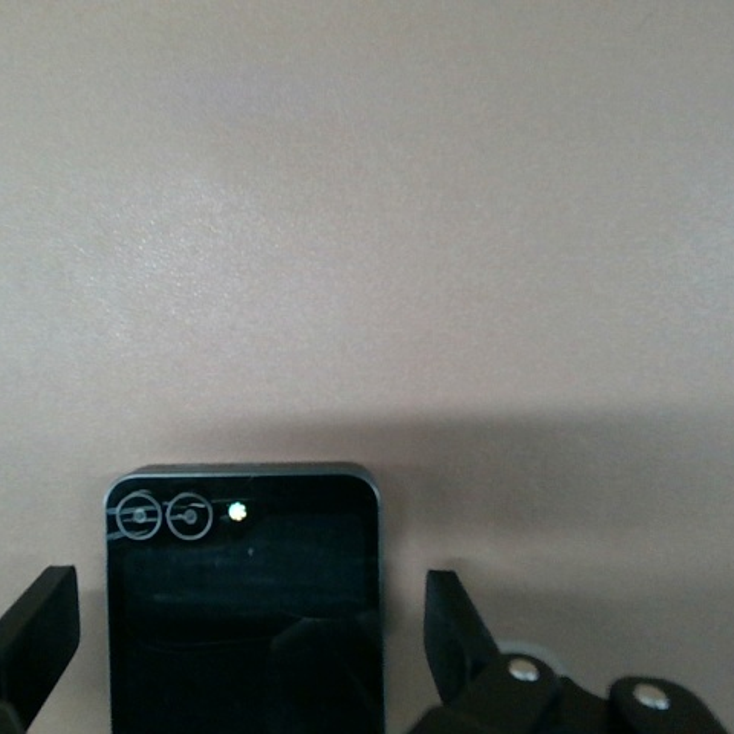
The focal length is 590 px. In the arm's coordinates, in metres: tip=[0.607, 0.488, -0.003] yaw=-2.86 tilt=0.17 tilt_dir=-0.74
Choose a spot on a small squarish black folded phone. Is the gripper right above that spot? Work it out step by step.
Small squarish black folded phone: pixel (246, 597)
Where the gripper would land: (256, 584)
Gap right in the picture ≈ -0.001 m
Gap up in the picture ≈ 0.000 m
Picture right, in the arm's axes = (cos(yaw), sin(yaw)) = (cos(-2.86), sin(-2.86)) = (-0.961, -0.278)
Picture up, in the arm's axes = (-sin(yaw), cos(yaw)) = (0.278, -0.961)
Move = gap right × picture right + gap up × picture up = -0.001 × (-0.961, -0.278) + 0.000 × (0.278, -0.961) = (0.001, 0.000) m
Goal = tip + move = (0.607, 0.488) + (0.001, 0.000) = (0.608, 0.488) m
Length of the move = √(0.001² + 0.000²) = 0.001 m
Lined up (within 0.02 m)? 0.001 < 0.02, so yes
